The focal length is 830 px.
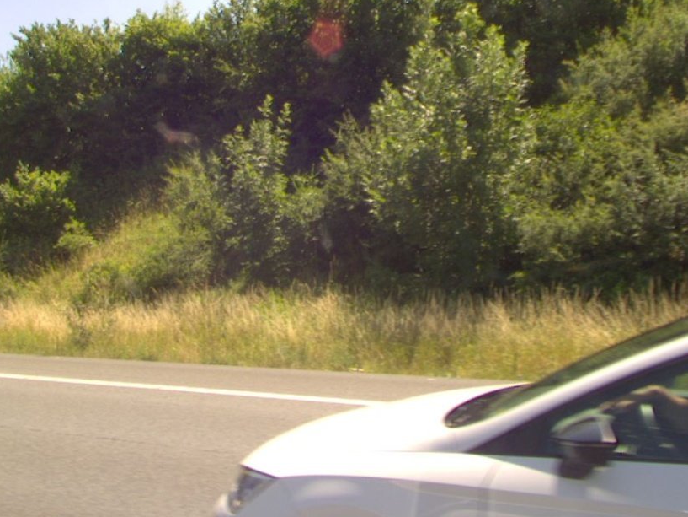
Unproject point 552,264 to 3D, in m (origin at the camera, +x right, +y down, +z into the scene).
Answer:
(3.89, 0.11, 16.14)

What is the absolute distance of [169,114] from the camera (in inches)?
1204

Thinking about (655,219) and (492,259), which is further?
(492,259)

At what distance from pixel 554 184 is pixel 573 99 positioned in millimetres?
3234

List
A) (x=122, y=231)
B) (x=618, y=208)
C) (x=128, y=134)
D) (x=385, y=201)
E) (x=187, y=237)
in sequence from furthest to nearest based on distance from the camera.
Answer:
(x=128, y=134)
(x=122, y=231)
(x=187, y=237)
(x=385, y=201)
(x=618, y=208)

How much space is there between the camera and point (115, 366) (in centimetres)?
1382

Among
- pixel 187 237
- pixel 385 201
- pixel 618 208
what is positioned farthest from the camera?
pixel 187 237

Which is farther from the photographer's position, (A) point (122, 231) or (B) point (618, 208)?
(A) point (122, 231)

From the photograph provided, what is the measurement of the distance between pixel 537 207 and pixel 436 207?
303 cm

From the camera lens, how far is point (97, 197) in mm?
27880

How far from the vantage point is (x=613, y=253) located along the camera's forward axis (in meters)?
17.0

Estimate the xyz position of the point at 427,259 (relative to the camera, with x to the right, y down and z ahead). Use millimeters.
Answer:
(1648, 18, 17147)

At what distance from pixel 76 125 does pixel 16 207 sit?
3947 mm

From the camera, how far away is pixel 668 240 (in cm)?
1531

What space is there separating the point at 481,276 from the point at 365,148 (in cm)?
622

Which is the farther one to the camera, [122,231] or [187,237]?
[122,231]

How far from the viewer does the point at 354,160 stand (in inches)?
819

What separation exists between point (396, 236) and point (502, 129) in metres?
3.52

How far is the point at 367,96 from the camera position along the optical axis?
2563 cm

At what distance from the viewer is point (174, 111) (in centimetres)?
3050

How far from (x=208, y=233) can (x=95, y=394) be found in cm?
1209

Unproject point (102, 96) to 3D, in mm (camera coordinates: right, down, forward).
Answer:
(-8355, -5367, 27806)

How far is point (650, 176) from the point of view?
16.7 meters
